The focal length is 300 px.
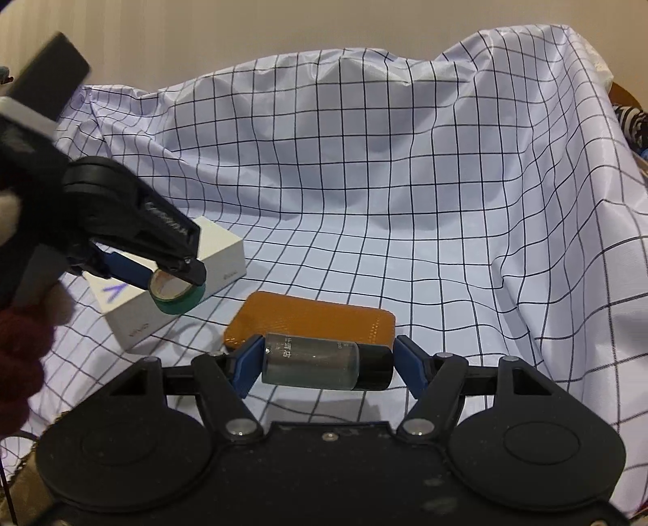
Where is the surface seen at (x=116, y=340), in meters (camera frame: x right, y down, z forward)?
(-0.234, 0.080, 0.260)

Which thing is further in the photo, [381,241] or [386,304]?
[381,241]

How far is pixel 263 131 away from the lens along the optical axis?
0.421m

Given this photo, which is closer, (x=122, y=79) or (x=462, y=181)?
(x=462, y=181)

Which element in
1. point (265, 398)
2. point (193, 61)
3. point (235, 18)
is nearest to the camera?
point (265, 398)

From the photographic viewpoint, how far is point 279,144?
0.424 m

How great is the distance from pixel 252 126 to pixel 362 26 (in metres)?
0.238

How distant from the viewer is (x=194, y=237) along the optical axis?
0.144 metres

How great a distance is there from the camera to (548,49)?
0.983ft

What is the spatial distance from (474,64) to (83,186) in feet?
1.523

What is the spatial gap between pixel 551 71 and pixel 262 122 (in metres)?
0.477

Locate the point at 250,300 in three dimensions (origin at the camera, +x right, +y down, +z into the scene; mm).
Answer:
(-83, 35, 299)

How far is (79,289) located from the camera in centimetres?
31.2

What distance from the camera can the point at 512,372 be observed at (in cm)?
7.4

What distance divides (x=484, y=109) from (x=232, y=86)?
1.227 feet

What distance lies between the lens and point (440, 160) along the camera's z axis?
376 mm

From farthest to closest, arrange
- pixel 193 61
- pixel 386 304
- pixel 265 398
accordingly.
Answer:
pixel 193 61, pixel 386 304, pixel 265 398

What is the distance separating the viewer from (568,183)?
0.767 ft

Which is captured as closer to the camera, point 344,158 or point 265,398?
point 265,398

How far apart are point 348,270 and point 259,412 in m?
0.216

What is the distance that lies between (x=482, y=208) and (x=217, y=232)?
354 mm

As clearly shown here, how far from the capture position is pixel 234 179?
0.445 meters

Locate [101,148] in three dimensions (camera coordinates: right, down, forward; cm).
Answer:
(-45.1, -23.0, 43.0)
